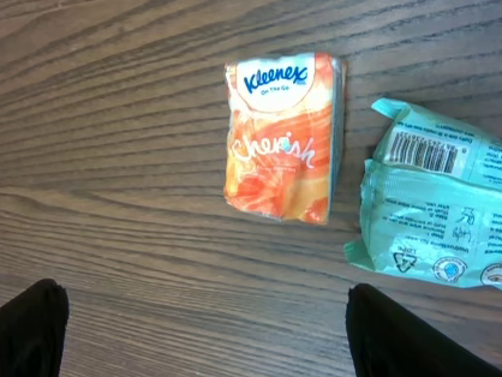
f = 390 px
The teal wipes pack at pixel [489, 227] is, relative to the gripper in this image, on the right.
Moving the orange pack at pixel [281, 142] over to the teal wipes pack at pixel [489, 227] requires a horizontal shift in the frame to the right.
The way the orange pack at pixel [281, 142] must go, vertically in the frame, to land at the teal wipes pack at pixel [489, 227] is down.
